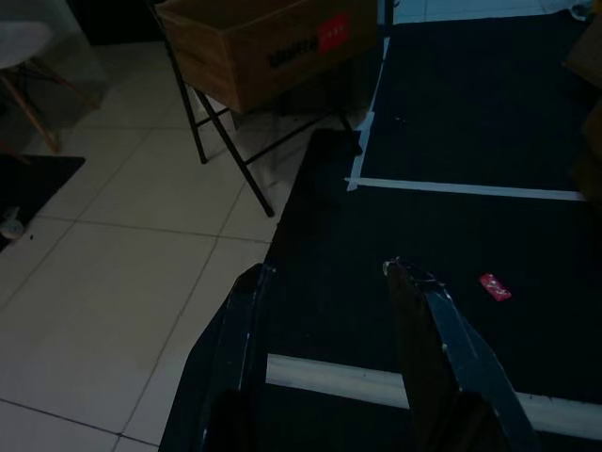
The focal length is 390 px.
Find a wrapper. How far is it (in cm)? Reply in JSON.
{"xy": [495, 287], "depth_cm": 86.5}
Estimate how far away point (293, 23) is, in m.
0.79
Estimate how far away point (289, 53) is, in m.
0.82
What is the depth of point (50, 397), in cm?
87.4
